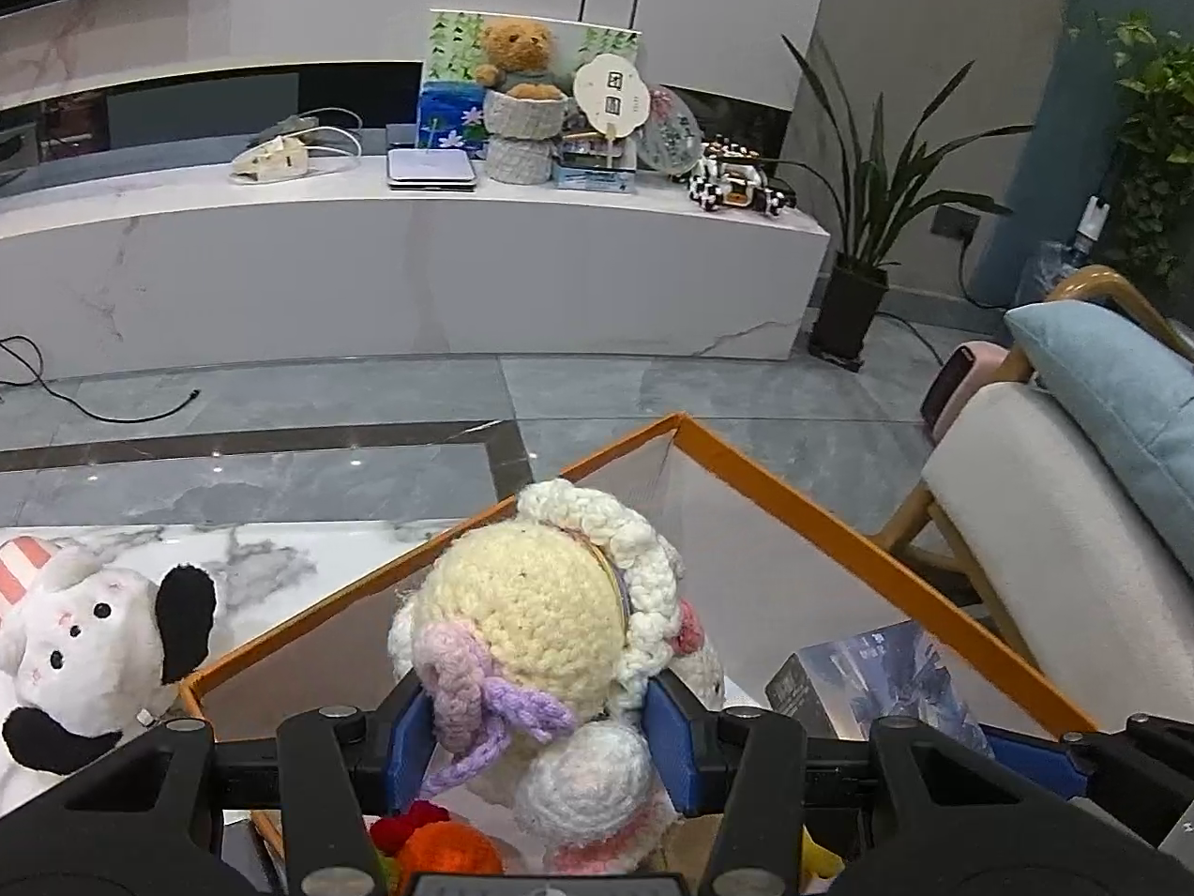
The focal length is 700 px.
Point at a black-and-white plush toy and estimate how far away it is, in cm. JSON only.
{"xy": [93, 643], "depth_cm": 22.1}
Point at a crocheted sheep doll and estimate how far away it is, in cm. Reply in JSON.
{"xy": [536, 634], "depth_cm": 13.5}
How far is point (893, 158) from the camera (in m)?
1.266
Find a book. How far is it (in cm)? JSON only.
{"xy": [843, 685], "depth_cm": 19.0}
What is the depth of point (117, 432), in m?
0.992
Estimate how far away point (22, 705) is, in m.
0.216
